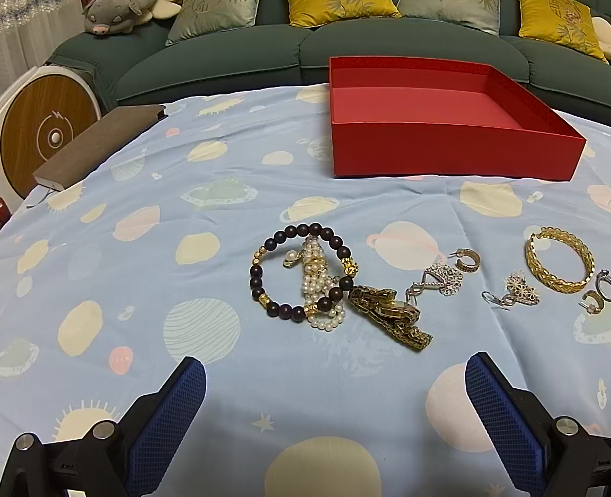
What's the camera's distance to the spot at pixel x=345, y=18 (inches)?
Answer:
39.1 inches
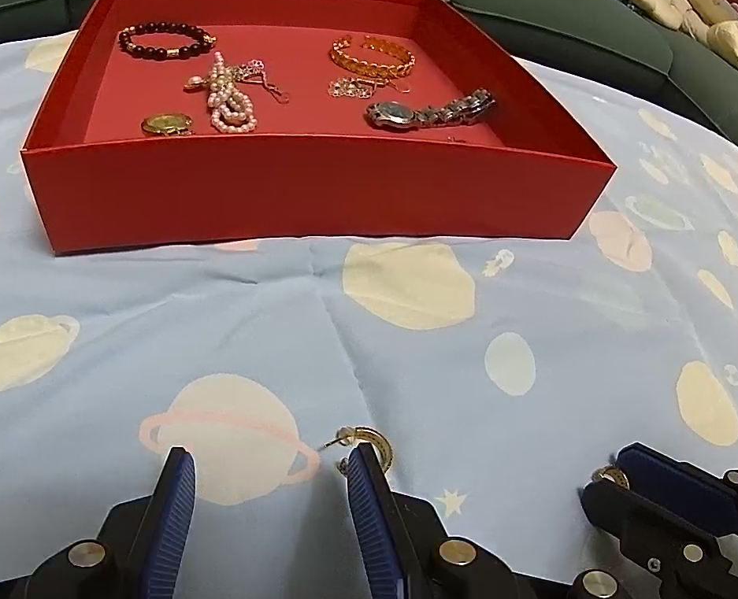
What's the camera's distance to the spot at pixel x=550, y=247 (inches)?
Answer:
8.9 inches
